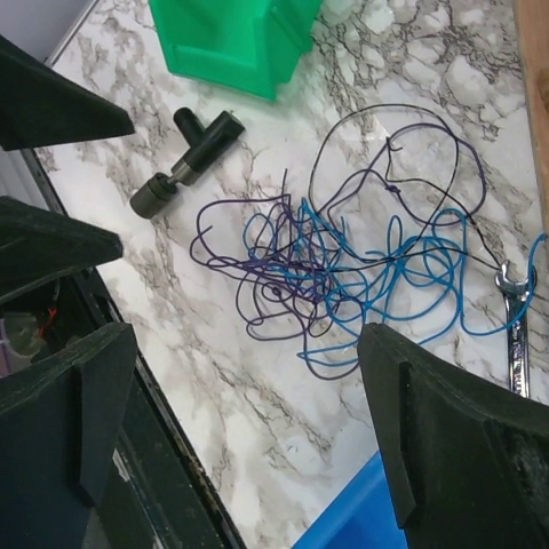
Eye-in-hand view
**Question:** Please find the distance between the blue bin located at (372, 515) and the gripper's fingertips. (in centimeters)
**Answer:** Approximately 25.5 cm

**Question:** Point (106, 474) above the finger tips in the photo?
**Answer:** No

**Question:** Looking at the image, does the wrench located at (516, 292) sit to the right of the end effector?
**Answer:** Yes

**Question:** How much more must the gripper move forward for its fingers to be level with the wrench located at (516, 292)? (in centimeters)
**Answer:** Approximately 10.1 cm

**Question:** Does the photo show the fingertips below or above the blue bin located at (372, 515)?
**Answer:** Above

